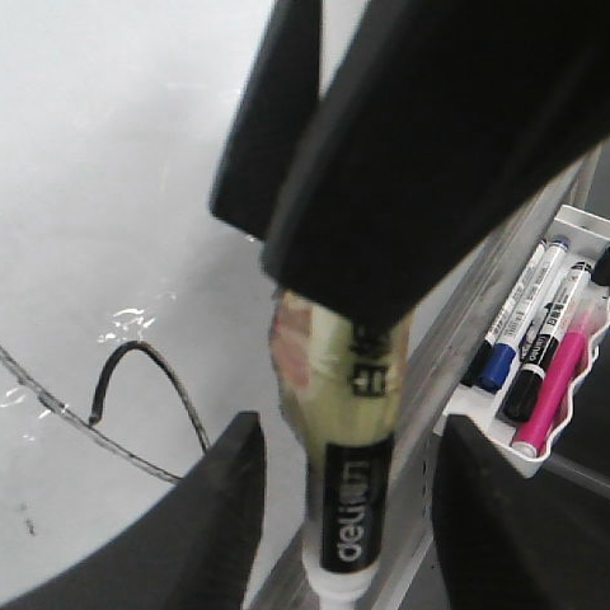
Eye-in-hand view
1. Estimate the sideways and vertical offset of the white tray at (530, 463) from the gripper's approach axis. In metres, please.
0.105 metres right and 0.150 metres down
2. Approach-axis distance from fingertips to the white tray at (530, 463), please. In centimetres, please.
Approximately 19.9 centimetres
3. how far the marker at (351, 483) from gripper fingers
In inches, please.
Approximately 0.7 inches
